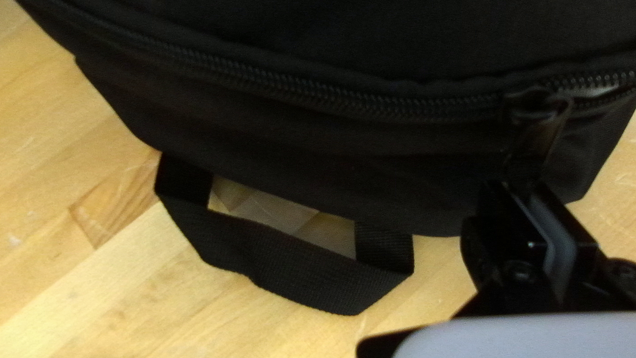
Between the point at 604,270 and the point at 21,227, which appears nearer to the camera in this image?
the point at 604,270

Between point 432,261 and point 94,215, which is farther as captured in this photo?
point 94,215

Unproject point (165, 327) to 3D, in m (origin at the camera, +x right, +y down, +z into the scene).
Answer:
(-0.069, 0.067, 0.213)

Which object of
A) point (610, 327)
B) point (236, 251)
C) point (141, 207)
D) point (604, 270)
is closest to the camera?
point (610, 327)

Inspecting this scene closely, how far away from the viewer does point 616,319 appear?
79 mm

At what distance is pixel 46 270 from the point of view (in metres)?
0.226

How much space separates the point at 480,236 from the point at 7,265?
21.9 cm

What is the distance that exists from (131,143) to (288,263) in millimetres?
109

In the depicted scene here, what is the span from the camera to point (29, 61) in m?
0.265

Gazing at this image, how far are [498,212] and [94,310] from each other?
18.3 cm

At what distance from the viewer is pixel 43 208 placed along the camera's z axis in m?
0.236

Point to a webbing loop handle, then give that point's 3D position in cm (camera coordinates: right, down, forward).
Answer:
(279, 263), at (-1.6, 3.6, 19.9)

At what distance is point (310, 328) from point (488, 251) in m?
0.103

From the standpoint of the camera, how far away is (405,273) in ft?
0.666

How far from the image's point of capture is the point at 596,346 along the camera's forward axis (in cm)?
7.4

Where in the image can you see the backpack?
[324, 13]

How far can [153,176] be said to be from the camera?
0.237 metres

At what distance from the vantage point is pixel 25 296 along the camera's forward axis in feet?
0.732

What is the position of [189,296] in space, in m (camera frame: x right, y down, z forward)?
(-0.059, 0.054, 0.216)
